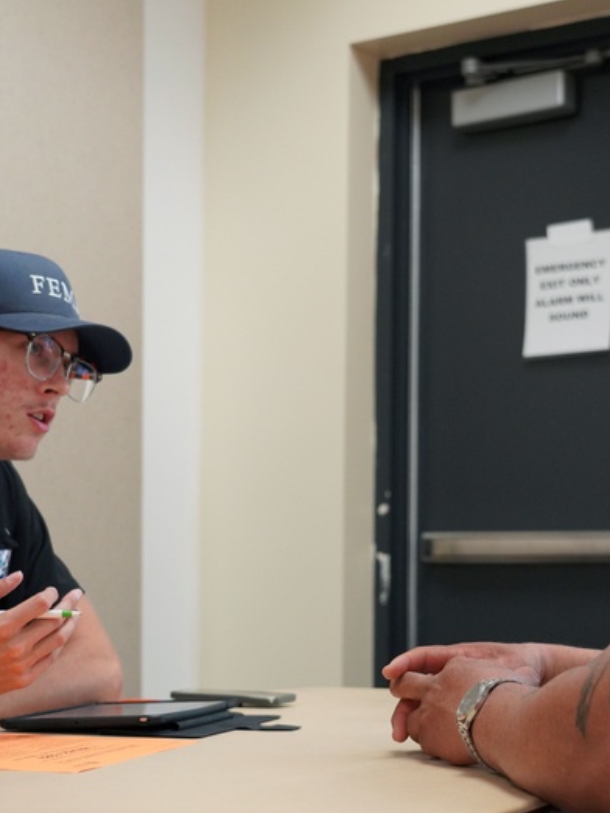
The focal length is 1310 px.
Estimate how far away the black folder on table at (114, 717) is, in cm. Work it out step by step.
Edges: (9, 717), (218, 717)
True span: about 24.3 cm
Apparent span = 218 - 9 = 209 px
Distance from the camera = focal length * true span / apparent span = 1310 * 24.3 / 209 = 152.3 cm
